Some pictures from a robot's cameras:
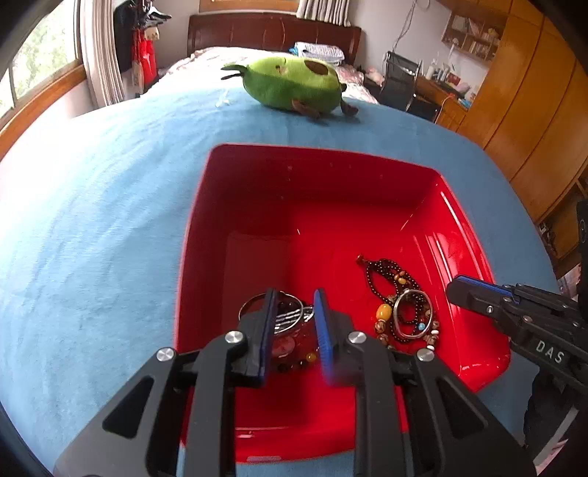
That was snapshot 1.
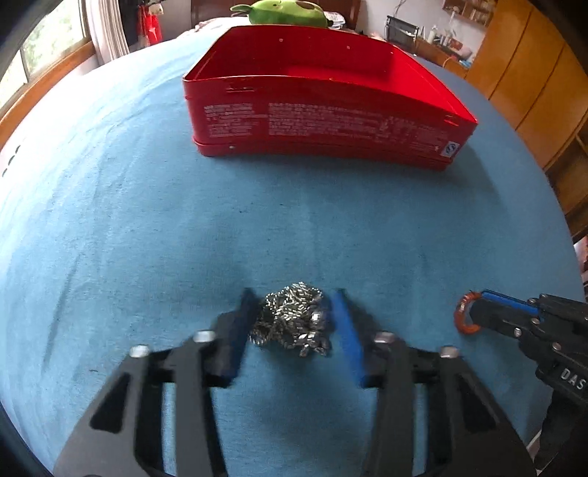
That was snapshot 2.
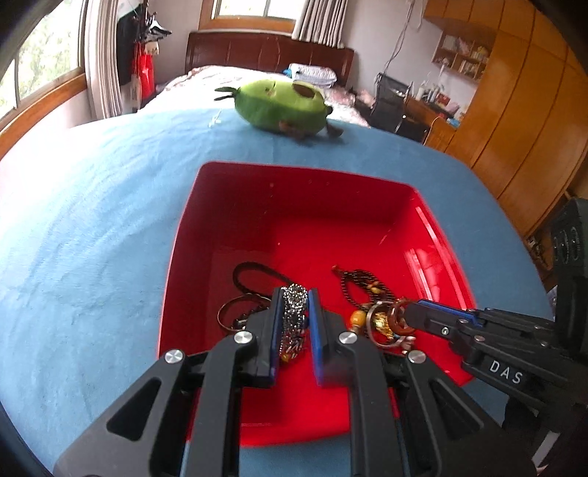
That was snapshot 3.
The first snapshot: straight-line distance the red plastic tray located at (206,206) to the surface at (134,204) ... 13 centimeters
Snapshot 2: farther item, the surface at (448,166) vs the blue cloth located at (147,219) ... the surface at (448,166)
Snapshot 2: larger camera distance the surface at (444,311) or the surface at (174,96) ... the surface at (174,96)
